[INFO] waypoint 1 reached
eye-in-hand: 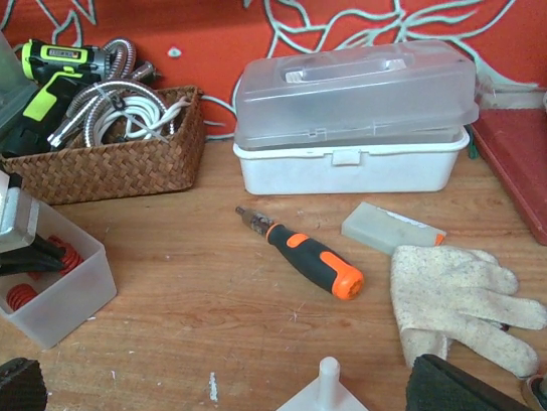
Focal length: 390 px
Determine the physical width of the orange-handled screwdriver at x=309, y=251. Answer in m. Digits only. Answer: 0.033
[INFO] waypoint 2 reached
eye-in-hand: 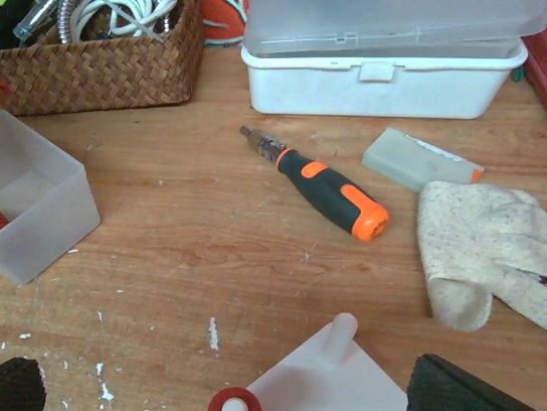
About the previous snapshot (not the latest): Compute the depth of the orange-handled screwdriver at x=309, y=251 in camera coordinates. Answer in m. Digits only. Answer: 0.393
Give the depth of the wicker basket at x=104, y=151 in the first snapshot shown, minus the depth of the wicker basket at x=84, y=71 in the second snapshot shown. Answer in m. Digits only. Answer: 0.073
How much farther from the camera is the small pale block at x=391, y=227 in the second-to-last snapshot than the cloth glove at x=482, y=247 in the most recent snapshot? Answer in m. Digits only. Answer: 0.118
